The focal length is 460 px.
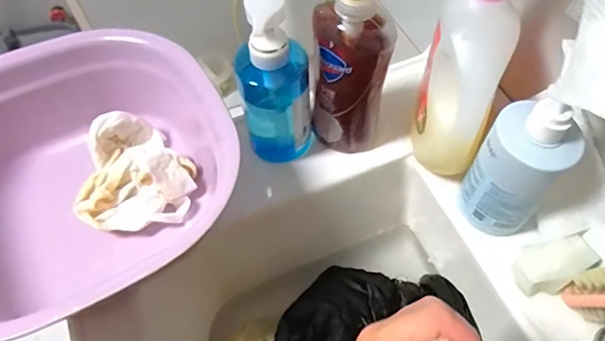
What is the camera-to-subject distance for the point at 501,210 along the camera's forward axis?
42.1 centimetres

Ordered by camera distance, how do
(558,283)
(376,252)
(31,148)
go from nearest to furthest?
(558,283), (31,148), (376,252)

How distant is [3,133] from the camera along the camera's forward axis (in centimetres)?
48.1

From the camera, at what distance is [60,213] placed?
0.52 metres

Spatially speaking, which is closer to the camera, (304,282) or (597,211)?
(597,211)

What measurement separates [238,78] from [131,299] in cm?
22.6

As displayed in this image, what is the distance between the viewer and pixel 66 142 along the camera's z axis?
1.674 ft

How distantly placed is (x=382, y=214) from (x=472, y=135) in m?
0.17

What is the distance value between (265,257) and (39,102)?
28.1cm

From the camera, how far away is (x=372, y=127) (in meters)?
0.48

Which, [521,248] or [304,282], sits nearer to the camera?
[521,248]

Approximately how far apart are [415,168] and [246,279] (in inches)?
8.93

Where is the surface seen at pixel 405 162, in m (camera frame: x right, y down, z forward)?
(0.117, -0.010, 0.512)

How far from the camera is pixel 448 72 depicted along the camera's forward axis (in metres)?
0.40

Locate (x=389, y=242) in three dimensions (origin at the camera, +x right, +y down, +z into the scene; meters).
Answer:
(0.110, 0.091, 0.574)

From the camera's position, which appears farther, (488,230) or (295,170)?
(295,170)

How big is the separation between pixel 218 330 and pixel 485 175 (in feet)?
1.09

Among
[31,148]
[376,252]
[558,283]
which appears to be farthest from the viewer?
[376,252]

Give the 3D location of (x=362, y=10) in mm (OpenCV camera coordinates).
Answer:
(51, -134, 377)

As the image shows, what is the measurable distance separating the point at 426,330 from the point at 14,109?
1.450 feet

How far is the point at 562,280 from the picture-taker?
0.42 meters

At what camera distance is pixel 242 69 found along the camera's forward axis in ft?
1.39

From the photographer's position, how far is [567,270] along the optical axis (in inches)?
16.45
